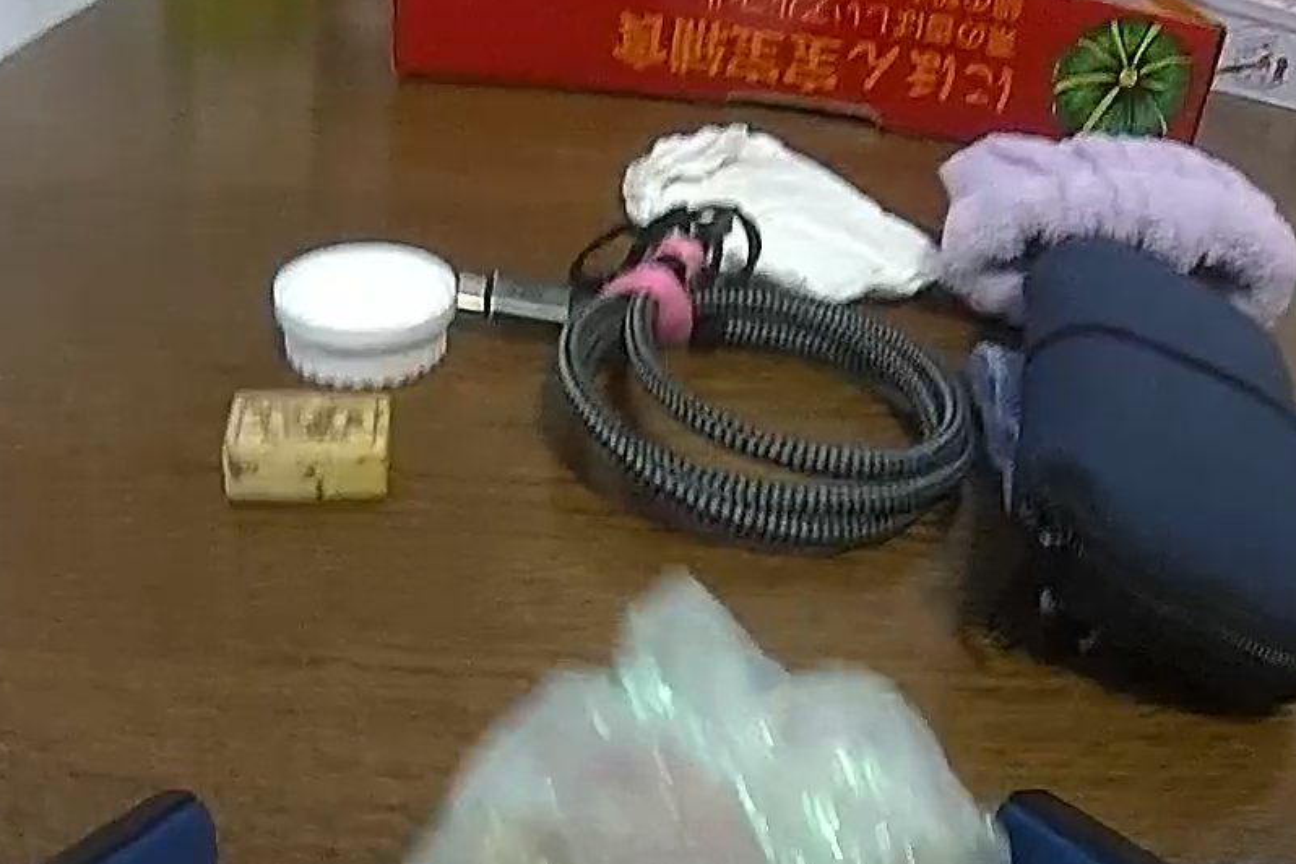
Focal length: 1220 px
Q: What's the actual width across the small yellow block at [288, 450]? Report lengths in m. Use a full sentence.
A: The physical width of the small yellow block at [288, 450] comes out to 0.030 m.
Q: Is the small yellow block at [288, 450] nearer the camera than the white cloth at [838, 244], or is it the reverse? Use a full sentence.
A: Of the small yellow block at [288, 450] and the white cloth at [838, 244], the lower depth value goes to the small yellow block.
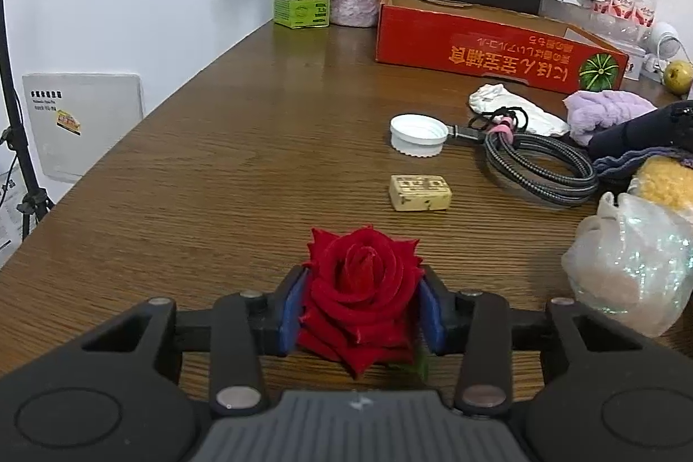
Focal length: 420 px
Q: What's the actual width across the white cap at [419, 136]? Report lengths in m. Use a full sentence.
A: The physical width of the white cap at [419, 136] comes out to 0.039 m.
Q: Is the rose at [359, 318] nearer the camera than the purple cloth at [590, 111], or is it the reverse? Use a full sentence.
A: Of the rose at [359, 318] and the purple cloth at [590, 111], the lower depth value goes to the rose.
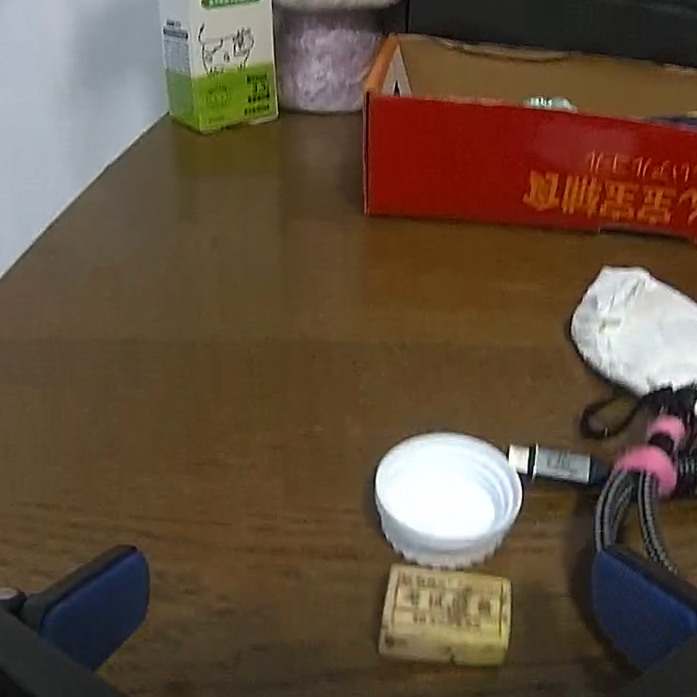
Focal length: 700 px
Q: Is the white bottle cap at [449, 492] nearer the camera than the small yellow block, or is it the reverse? Use a full sentence.
A: Of the white bottle cap at [449, 492] and the small yellow block, the lower depth value goes to the small yellow block.
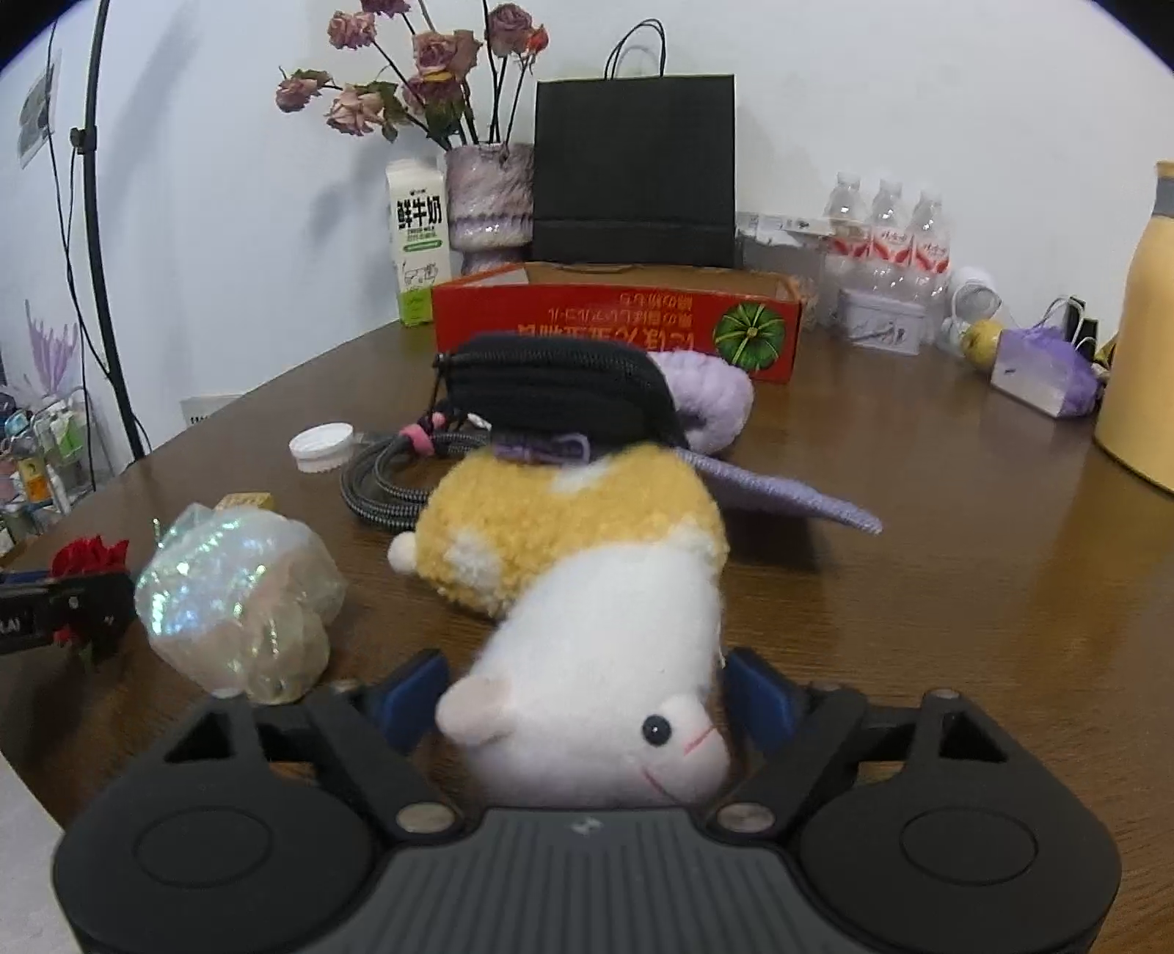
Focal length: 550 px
Q: Is the white cap at [320, 448] nearer the camera than the black pouch at [605, 392], or is it the reverse? Use a full sentence.
A: Of the white cap at [320, 448] and the black pouch at [605, 392], the lower depth value goes to the black pouch.
